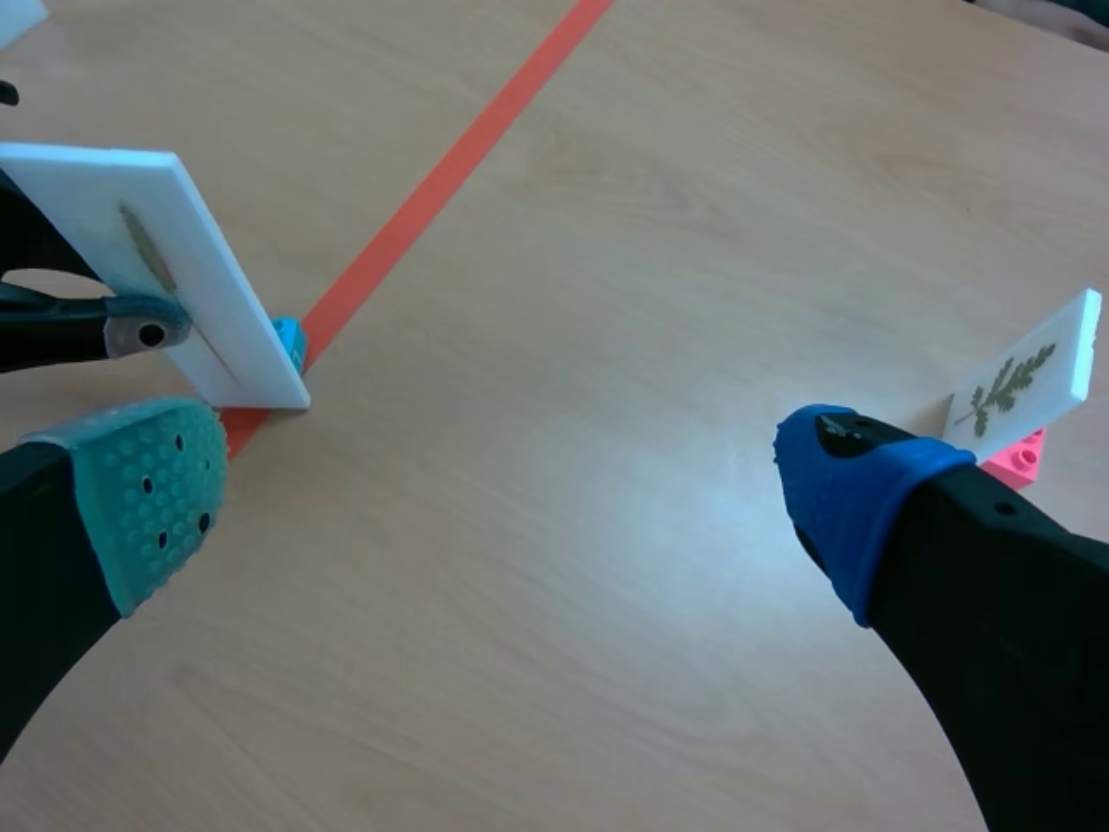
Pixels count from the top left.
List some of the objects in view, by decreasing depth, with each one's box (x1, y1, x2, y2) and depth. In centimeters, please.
blue plastic object: [272, 317, 307, 373]; 32.6 cm
pink toy brick: [981, 428, 1045, 491]; 31.2 cm

